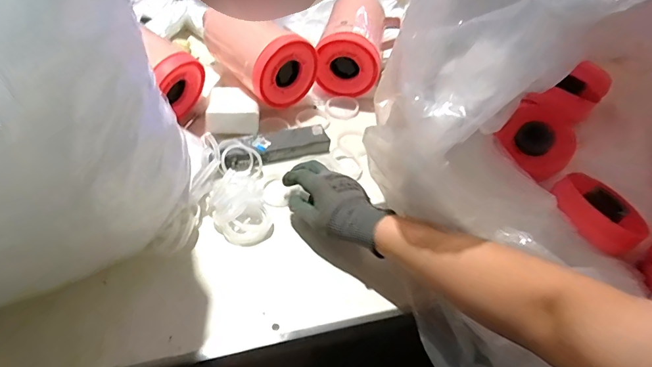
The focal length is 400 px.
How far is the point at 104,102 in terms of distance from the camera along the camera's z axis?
1.107 feet

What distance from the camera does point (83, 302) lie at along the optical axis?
508mm

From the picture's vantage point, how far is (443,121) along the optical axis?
1.267 ft

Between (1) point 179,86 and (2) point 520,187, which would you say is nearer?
(2) point 520,187

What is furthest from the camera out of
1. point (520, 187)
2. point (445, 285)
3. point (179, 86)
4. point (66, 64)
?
point (179, 86)

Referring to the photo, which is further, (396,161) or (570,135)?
(570,135)

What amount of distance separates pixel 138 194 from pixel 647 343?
0.46m

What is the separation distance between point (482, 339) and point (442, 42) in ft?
1.17

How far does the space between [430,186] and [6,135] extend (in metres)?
0.40

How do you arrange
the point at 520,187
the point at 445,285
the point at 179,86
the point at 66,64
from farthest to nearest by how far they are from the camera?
the point at 179,86, the point at 520,187, the point at 445,285, the point at 66,64

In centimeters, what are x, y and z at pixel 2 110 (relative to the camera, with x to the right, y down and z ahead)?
(-22.2, -5.0, 26.8)

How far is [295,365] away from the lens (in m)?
0.87

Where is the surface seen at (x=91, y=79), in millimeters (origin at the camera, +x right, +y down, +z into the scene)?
(-188, -83, 313)

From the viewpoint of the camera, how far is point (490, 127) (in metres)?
0.45

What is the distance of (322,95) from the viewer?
842 millimetres

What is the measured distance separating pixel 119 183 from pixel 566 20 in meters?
0.45

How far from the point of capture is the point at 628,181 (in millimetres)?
744

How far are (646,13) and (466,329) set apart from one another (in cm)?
44.1

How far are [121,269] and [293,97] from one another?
415mm

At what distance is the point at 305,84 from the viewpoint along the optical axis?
0.76m

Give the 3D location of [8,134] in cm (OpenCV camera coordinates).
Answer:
(-22.7, -3.5, 28.0)

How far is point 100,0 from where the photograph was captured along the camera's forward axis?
309mm

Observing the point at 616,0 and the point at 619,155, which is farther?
the point at 619,155
